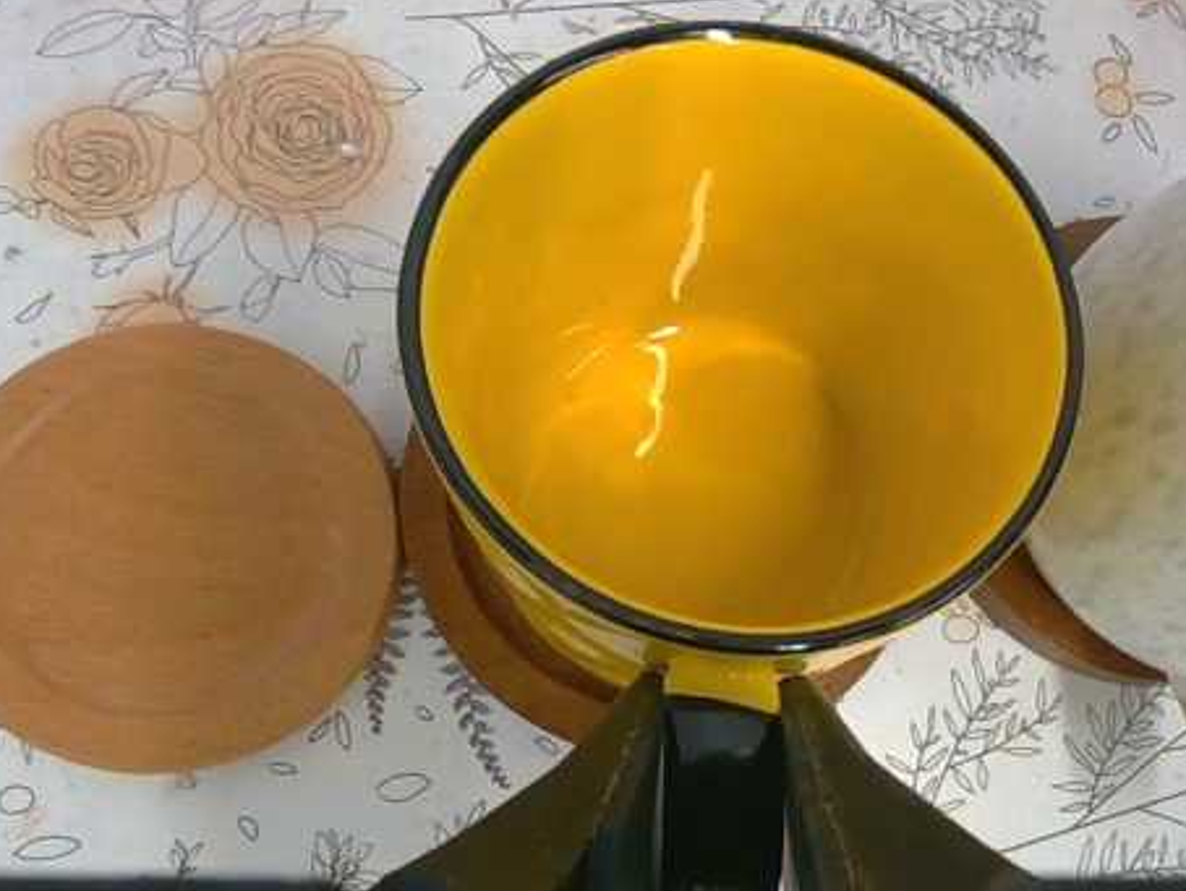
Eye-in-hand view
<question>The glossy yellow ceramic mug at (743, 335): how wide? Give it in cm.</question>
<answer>8.7 cm</answer>
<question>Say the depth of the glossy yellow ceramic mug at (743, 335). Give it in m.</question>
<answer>0.189 m</answer>
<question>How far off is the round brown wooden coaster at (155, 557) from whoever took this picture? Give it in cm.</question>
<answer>19.7 cm</answer>
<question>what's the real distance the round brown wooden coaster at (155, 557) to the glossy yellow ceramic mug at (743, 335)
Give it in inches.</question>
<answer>4.8 in</answer>
